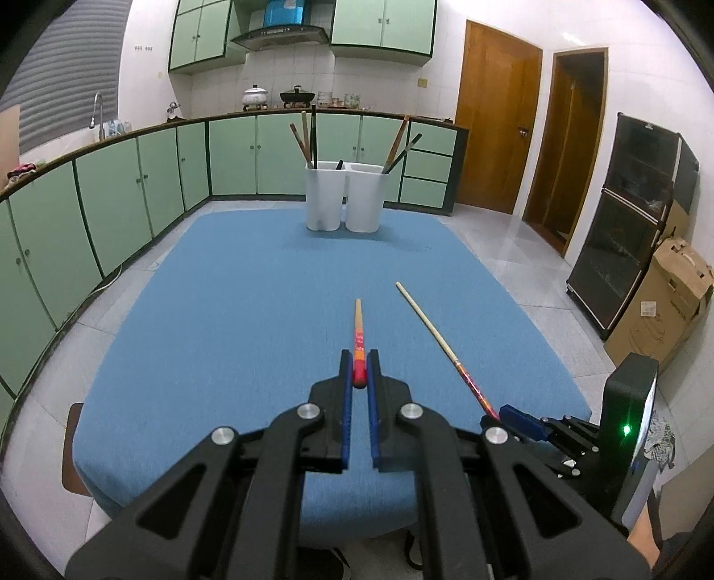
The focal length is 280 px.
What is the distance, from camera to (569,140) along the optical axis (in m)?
1.888

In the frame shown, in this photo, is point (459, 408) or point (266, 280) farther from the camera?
point (266, 280)

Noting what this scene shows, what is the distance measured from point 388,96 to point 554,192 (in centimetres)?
200.0

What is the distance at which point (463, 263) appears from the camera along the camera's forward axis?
1.505 ft

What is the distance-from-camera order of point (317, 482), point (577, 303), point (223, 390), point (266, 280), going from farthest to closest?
point (577, 303) → point (266, 280) → point (223, 390) → point (317, 482)

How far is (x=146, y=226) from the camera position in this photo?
131.6 cm

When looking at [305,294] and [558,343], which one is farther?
[558,343]

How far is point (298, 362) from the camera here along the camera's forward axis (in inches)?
10.19

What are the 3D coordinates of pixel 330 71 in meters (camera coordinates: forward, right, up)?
(1.905, -0.263, 2.031)

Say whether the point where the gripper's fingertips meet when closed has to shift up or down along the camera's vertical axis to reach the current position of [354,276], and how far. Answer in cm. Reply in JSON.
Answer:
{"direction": "up", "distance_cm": 5.7}

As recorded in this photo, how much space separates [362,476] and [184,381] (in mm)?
186

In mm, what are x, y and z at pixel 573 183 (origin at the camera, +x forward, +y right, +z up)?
(2158, 2370, 1204)

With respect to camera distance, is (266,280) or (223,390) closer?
(223,390)

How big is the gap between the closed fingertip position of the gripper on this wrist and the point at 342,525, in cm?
13.1

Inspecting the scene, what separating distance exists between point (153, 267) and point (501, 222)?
2835 millimetres

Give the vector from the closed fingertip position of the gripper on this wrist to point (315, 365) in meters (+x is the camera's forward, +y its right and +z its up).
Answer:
(0.128, -0.042, -0.037)

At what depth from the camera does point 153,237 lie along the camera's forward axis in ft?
4.634

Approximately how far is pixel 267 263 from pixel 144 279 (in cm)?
124.3

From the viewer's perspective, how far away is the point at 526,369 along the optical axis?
0.270m

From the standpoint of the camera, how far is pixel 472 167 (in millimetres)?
2414

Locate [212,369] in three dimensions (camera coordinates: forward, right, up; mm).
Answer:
(236, -146, -76)

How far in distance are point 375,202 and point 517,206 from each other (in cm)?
284.7

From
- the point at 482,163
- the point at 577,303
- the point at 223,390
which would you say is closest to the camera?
the point at 223,390

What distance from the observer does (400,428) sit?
0.240ft

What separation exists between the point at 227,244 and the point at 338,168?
24.5 cm

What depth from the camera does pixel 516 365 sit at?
27.6 cm

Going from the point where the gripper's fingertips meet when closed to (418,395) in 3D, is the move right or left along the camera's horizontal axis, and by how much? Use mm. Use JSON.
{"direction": "right", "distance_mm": 56}
